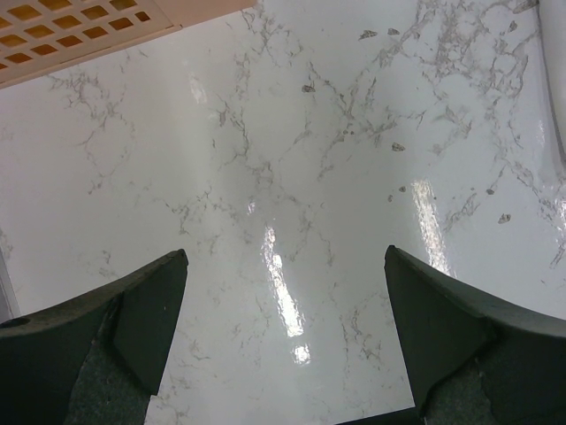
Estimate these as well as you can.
Input: Guess how far the surface at x=525, y=278 is from the lens.
Output: From the lens, the surface at x=525, y=278 is about 281 millimetres away.
Input: In the actual world, the surface at x=236, y=404 is how far from the surface at x=402, y=117?
Output: A straight line from the surface at x=236, y=404 to the surface at x=402, y=117 would be 279 millimetres long.
Input: please estimate depth for the surface at x=513, y=150
Output: The distance from the camera to the surface at x=513, y=150 is 274 millimetres.
Input: Using depth, how far is the surface at x=422, y=320 from the surface at x=525, y=278?
Output: A straight line from the surface at x=422, y=320 to the surface at x=525, y=278 would be 232 millimetres long.
Input: Check: the surface at x=236, y=404 nearer than 200 millimetres to camera?
Output: nope
Input: What distance is the surface at x=422, y=320 from the camera at?
Output: The surface at x=422, y=320 is at a depth of 108 millimetres.
Input: Estimate depth: the surface at x=402, y=117.
Output: From the viewpoint of this photo, the surface at x=402, y=117 is 275 millimetres away.
Input: How far from the camera would you say the surface at x=48, y=110 is?
Output: The picture puts the surface at x=48, y=110 at a depth of 286 millimetres.
